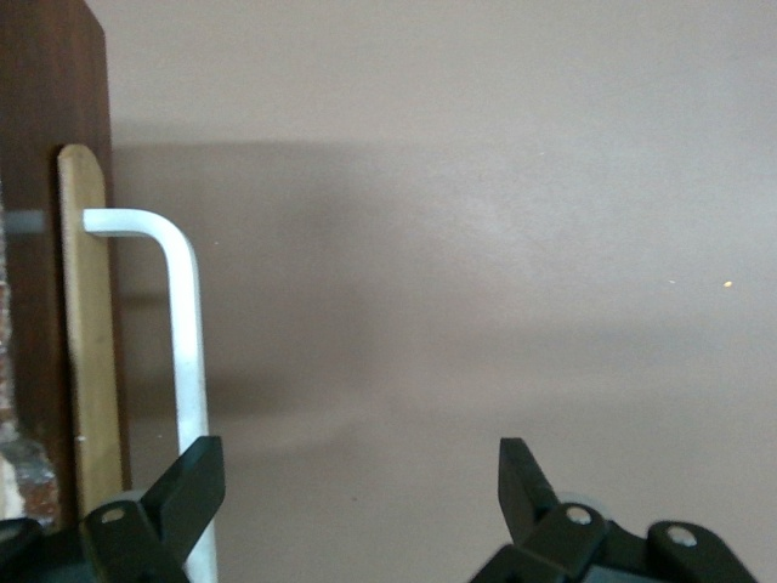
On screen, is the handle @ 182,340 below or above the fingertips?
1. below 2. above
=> 2.
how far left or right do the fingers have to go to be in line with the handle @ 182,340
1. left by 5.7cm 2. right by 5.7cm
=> 1.
